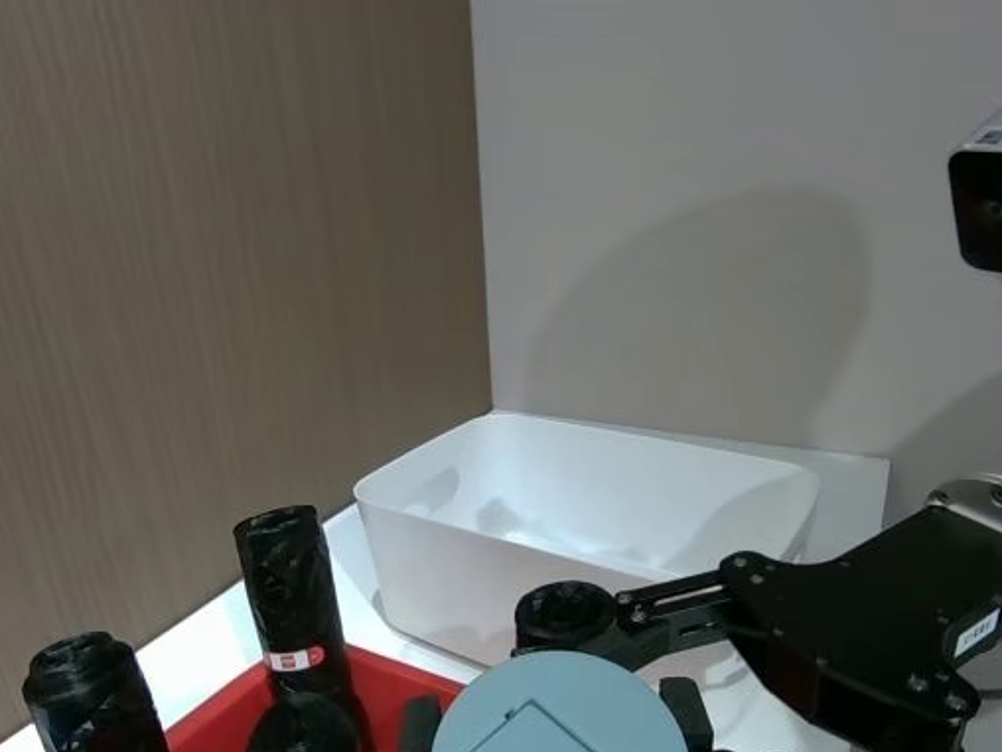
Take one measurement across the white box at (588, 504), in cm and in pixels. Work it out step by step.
Real size: about 29.2 cm
Edges: (380, 578), (737, 452)
Size in the image = sqrt((737 - 380)^2 + (578 - 452)^2) = 379 px
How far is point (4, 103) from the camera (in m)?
0.453
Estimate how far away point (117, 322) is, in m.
0.538
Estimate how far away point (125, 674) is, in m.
0.321
